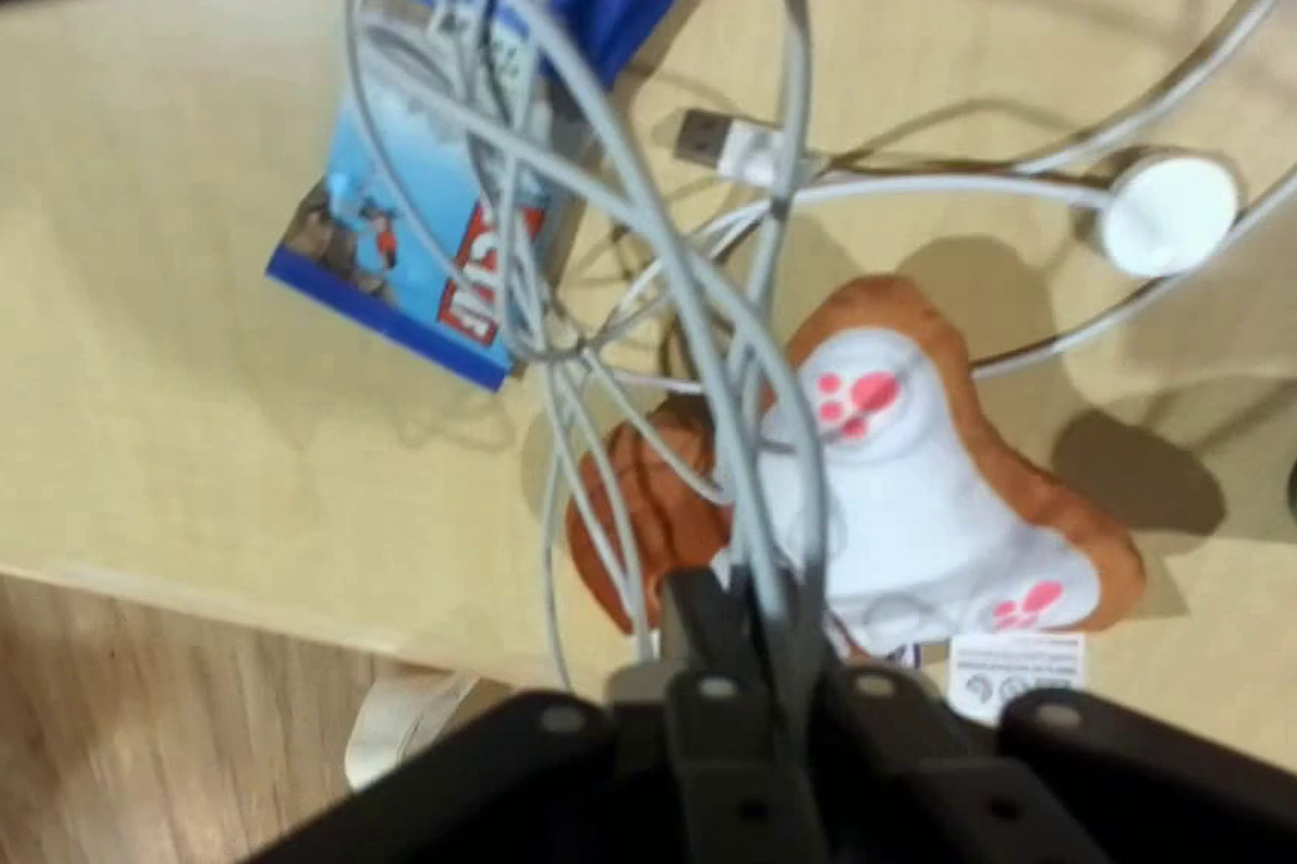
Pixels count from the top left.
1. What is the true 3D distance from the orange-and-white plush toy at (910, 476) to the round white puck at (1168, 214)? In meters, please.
0.086 meters or so.
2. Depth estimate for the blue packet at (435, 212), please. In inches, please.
Approximately 11.3 inches.
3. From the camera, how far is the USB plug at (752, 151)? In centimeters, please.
Roughly 27.5 centimeters from the viewpoint.
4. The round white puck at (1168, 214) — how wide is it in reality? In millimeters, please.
29 millimeters wide.
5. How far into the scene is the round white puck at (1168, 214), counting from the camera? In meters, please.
Estimated at 0.257 meters.
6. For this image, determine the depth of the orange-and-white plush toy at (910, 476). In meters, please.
Around 0.253 meters.
